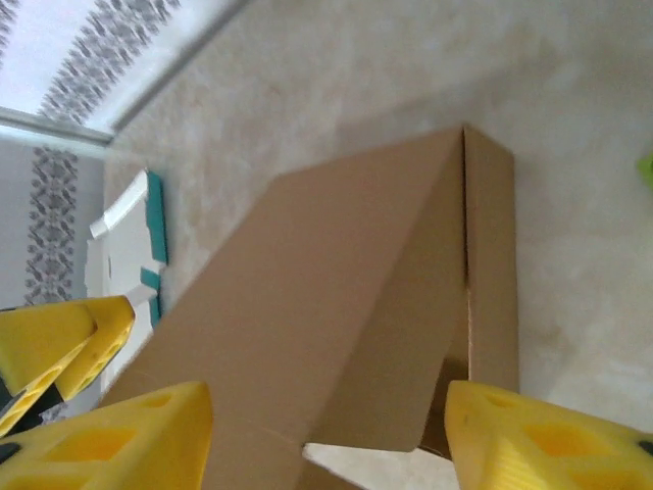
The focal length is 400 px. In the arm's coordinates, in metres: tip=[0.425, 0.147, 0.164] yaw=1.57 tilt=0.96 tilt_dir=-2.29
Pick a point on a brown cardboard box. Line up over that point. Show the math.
Brown cardboard box: pixel (361, 291)
Spot straight below the gripper: (551, 344)
Offset right in the image ~ -0.028 m
Offset up in the image ~ 0.027 m
Image right, in the arm's axes = (cos(yaw), sin(yaw)) = (cos(1.57), sin(1.57)) = (0.001, 1.000)
Image up, in the arm's axes = (-sin(yaw), cos(yaw)) = (-1.000, 0.001)
Move = offset right * image right + offset up * image up = -0.028 * (0.001, 1.000) + 0.027 * (-1.000, 0.001) = (-0.027, -0.028) m
Target = tip + move = (0.425, 0.147) + (-0.027, -0.028) = (0.398, 0.119) m
Length of the move = sqrt((-0.027)**2 + (-0.028)**2) = 0.039 m
Already lined up (within 0.02 m)? 0.039 >= 0.02, so no
